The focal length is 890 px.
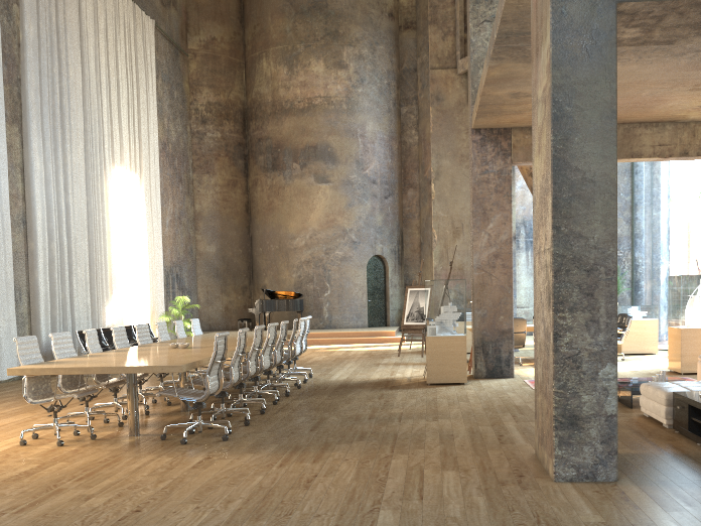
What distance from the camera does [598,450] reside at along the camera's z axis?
6023mm

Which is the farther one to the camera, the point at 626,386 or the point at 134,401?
the point at 626,386

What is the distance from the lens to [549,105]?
20.4ft

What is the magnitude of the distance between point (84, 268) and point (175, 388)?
11198mm

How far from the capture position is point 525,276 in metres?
27.0

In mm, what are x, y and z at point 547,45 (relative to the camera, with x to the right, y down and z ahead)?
(1368, -1492, 6304)

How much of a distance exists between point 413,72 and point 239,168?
253 inches

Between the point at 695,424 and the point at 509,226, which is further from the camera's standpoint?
the point at 509,226

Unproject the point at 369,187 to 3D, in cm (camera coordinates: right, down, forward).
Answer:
(59, -230, 2796)

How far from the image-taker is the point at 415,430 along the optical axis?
857 cm

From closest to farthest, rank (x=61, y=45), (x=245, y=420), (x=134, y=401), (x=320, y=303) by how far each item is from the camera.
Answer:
1. (x=134, y=401)
2. (x=245, y=420)
3. (x=61, y=45)
4. (x=320, y=303)

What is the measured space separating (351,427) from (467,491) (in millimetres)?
3159

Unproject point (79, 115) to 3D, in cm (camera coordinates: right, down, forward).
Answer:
(-556, -299, 1885)

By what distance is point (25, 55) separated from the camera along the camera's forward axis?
654 inches

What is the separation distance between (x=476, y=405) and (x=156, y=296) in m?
14.5

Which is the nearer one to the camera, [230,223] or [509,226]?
[509,226]

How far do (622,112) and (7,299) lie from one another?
10361 millimetres

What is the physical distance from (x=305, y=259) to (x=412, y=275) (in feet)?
12.5

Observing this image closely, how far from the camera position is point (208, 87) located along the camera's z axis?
2860 centimetres

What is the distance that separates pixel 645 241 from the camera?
4431 centimetres

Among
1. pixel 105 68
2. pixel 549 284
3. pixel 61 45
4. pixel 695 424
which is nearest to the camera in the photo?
pixel 549 284

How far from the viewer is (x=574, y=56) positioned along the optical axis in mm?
6139

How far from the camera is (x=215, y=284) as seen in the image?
28.3m
